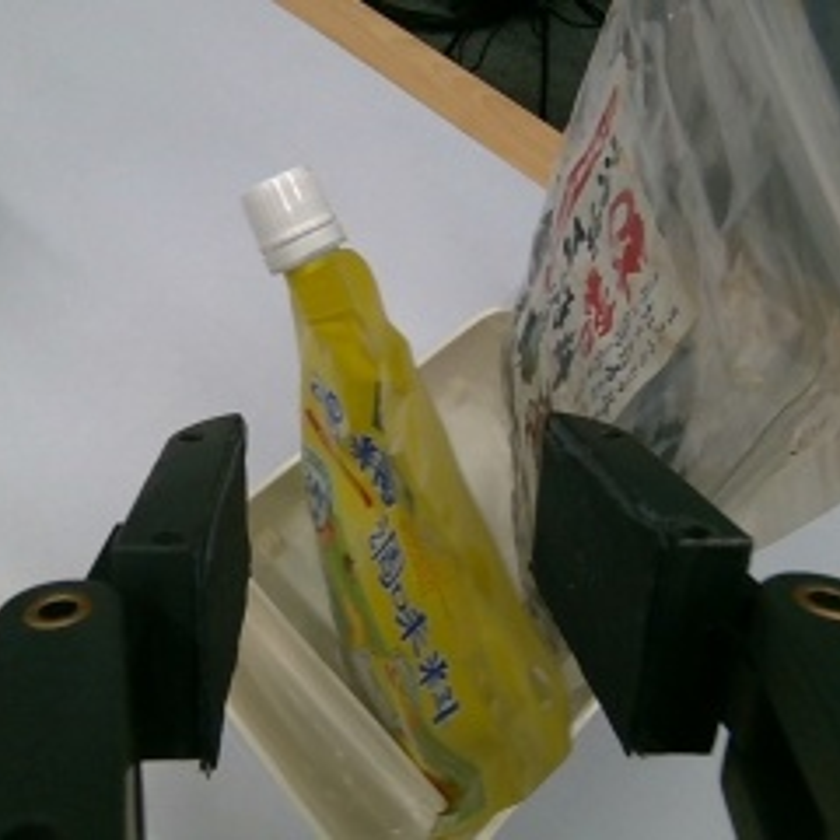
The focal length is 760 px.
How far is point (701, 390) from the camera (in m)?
0.162
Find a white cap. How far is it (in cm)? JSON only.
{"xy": [292, 218], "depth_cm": 18.0}
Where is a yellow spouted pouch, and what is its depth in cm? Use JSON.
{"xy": [400, 561], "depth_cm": 20.9}
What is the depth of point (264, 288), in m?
0.434
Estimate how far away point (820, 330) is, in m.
0.122
